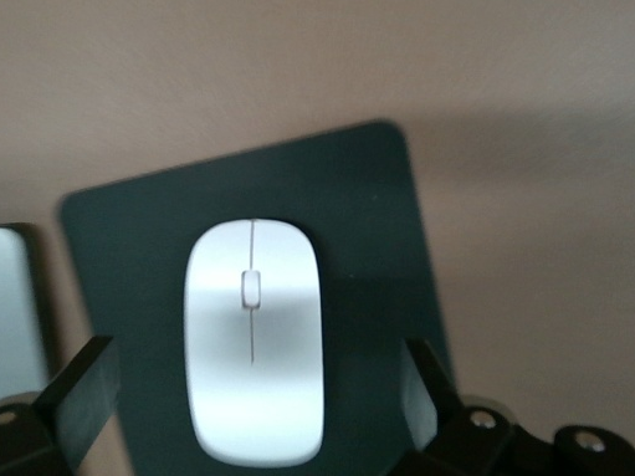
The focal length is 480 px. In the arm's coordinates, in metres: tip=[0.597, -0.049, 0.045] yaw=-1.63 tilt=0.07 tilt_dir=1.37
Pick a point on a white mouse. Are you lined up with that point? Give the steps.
White mouse: pixel (252, 338)
Going straight down, the gripper lands at: (270, 326)
Gap right in the picture ≈ -0.008 m
Gap up in the picture ≈ -0.005 m
Picture right, in the arm's axes = (cos(yaw), sin(yaw)) = (cos(-1.63), sin(-1.63)) = (-0.059, -0.998)
Picture up, in the arm's axes = (-sin(yaw), cos(yaw)) = (0.998, -0.059)
Move = gap right * picture right + gap up * picture up = -0.008 * (-0.059, -0.998) + (-0.005) * (0.998, -0.059) = (-0.005, 0.008) m
Goal = tip + move = (0.597, -0.049) + (-0.005, 0.008) = (0.592, -0.041) m
Length of the move = sqrt((-0.005)^2 + 0.008^2) = 0.009 m
Lined up (within 0.02 m)? 0.009 < 0.02, so yes
